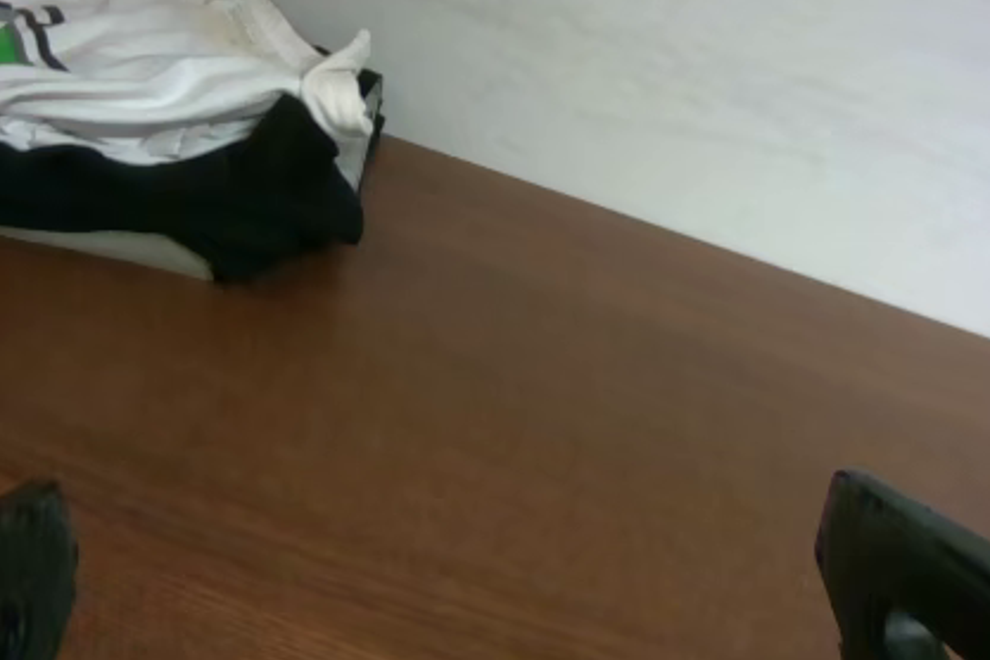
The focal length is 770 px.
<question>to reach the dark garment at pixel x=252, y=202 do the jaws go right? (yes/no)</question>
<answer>No</answer>
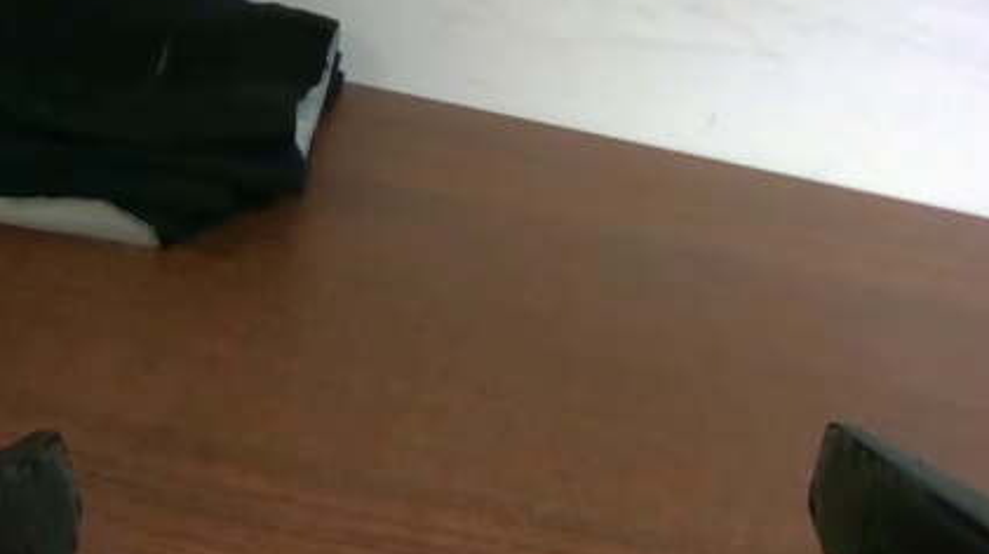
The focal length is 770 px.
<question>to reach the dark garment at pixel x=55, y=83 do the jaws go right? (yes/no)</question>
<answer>No</answer>
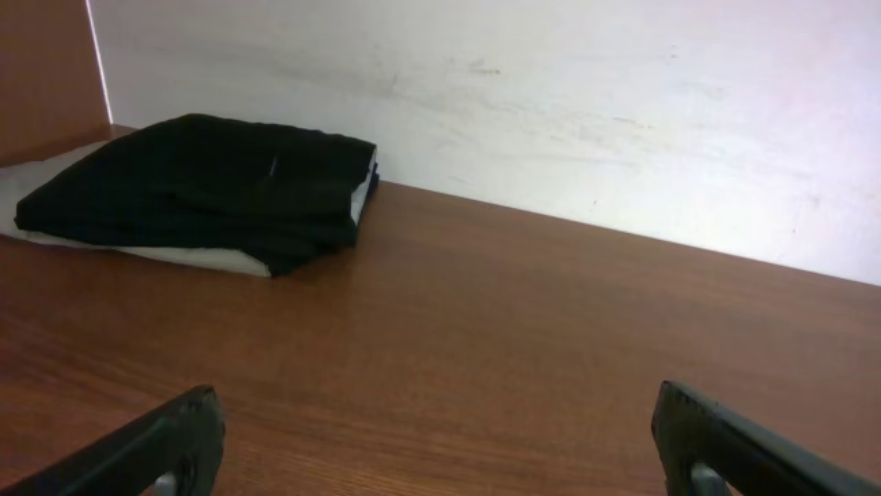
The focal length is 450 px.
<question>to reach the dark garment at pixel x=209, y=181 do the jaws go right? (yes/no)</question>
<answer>No</answer>
